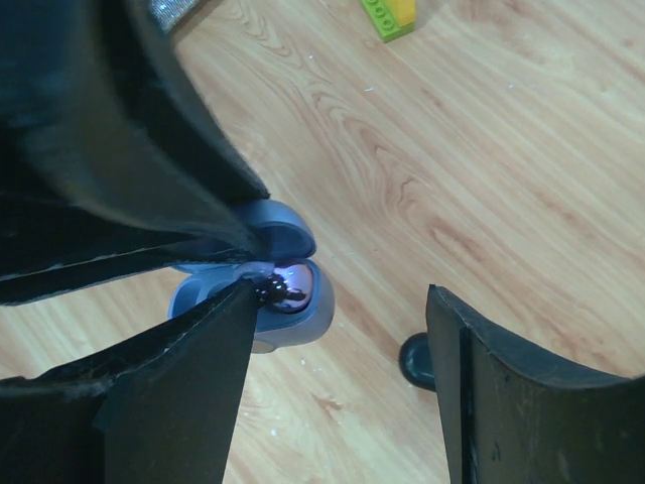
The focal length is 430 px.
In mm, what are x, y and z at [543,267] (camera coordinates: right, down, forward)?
(174, 20, 325)

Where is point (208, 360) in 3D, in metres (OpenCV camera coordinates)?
(-0.027, 0.028, 0.104)

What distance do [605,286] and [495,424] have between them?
307 millimetres

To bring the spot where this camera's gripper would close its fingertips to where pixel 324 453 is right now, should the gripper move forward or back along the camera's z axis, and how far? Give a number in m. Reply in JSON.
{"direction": "forward", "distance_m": 0.165}

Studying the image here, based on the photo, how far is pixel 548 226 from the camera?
0.332m

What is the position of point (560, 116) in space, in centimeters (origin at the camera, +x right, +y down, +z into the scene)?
(20.5, -10.8, 35.3)

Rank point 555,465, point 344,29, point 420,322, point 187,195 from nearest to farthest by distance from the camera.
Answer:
point 555,465 → point 187,195 → point 420,322 → point 344,29

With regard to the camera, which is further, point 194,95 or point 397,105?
point 397,105

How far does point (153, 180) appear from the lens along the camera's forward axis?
91 millimetres

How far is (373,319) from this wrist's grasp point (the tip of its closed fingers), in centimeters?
19.2

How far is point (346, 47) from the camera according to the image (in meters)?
0.397

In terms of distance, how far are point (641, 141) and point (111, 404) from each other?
16.48 inches

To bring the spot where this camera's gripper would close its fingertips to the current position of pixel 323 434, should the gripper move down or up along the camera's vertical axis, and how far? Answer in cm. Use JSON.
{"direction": "down", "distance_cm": 12.4}

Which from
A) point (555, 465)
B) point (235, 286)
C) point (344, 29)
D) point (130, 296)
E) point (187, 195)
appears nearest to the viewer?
point (555, 465)

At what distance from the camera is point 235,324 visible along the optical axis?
0.127 meters

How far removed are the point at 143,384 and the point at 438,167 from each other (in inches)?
12.66

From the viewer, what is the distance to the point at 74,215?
0.108m

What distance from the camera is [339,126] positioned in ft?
1.241

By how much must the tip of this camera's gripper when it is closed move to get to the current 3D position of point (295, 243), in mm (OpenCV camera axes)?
(-15, -17, 2)

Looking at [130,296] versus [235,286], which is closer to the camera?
[235,286]

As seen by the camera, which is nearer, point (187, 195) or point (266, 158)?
point (187, 195)

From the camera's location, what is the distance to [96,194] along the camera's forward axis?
0.220ft

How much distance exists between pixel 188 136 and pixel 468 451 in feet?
0.333

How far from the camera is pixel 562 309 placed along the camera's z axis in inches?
12.44

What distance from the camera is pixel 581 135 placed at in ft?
1.139

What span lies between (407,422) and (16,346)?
317mm

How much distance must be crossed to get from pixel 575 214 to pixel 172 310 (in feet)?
1.020
